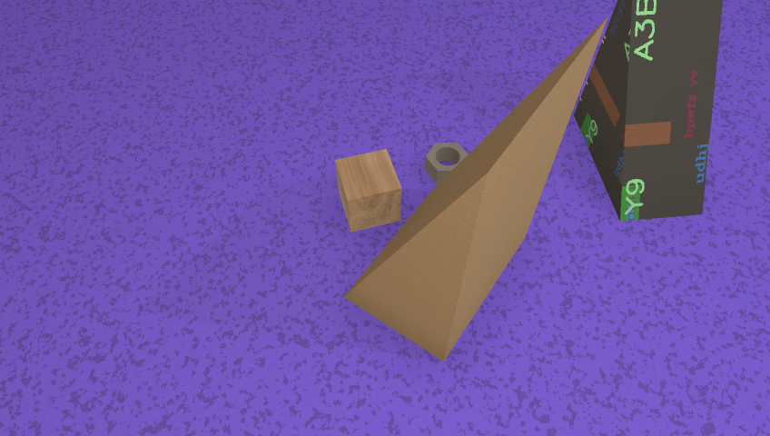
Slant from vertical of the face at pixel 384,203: 0°
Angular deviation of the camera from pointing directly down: 36°
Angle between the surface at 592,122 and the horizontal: 90°
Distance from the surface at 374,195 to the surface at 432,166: 7.3 centimetres
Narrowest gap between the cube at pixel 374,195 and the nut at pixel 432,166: 3.6 centimetres
